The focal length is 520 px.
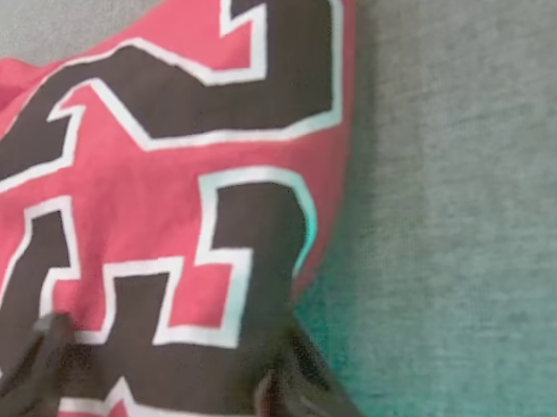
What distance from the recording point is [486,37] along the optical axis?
0.11 meters

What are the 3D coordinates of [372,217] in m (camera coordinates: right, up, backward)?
(0.018, -0.002, -0.109)

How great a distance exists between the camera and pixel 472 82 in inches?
4.28

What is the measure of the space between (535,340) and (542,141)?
33 millimetres

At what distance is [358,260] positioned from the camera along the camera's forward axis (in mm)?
107

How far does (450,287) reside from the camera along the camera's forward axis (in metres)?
0.10

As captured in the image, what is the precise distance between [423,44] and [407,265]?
0.05 metres

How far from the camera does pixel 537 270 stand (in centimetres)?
9.1

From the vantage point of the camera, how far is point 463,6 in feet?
0.38

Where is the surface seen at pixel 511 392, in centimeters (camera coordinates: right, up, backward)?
(3.5, -2.9, -8.6)

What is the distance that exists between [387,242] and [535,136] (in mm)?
29

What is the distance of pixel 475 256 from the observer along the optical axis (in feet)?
0.32

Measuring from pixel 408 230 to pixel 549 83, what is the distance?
3.2 cm

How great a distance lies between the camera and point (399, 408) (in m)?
0.09

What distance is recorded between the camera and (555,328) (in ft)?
0.28

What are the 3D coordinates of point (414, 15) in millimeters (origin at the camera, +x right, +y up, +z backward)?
(27, 39, -122)

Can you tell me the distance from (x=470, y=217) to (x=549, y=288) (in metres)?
0.02
